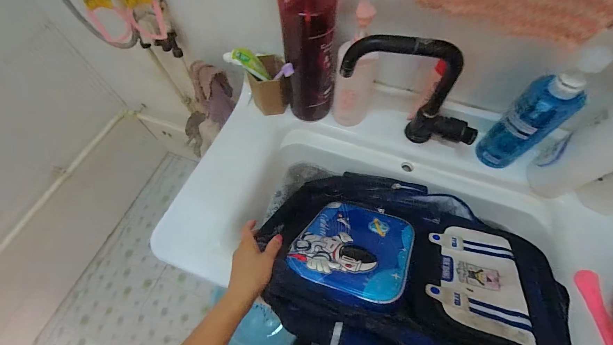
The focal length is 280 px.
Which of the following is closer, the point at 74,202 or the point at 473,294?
the point at 473,294

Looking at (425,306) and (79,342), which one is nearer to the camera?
(425,306)

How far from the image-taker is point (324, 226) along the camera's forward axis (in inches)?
20.00

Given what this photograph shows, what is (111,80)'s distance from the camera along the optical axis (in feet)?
3.743

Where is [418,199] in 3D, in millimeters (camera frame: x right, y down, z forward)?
(225, 55, 554)

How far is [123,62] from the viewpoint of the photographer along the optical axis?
1.143 metres

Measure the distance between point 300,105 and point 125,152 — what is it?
1.154m

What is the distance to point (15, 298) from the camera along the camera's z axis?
104.2 centimetres

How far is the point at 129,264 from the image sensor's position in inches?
54.48

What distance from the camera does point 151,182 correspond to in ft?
4.929

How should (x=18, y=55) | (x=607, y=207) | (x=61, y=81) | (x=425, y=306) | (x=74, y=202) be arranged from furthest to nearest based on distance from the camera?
(x=74, y=202) > (x=61, y=81) > (x=18, y=55) > (x=607, y=207) > (x=425, y=306)

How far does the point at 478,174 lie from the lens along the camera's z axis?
568 millimetres

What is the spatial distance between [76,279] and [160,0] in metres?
1.302

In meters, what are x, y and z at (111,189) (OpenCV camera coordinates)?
(-0.944, 0.082, 1.334)

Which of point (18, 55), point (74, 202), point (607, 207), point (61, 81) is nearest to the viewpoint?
point (607, 207)

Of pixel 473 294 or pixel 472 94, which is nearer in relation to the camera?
pixel 473 294

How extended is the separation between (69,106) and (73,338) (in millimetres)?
982

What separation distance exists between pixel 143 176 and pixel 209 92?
107.7cm

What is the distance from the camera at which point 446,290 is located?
37.8 cm

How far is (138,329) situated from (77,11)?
47.97 inches

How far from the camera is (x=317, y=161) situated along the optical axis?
2.089 ft

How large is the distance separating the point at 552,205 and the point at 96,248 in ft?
5.583

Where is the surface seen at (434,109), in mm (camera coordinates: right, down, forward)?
(233, -114, 499)
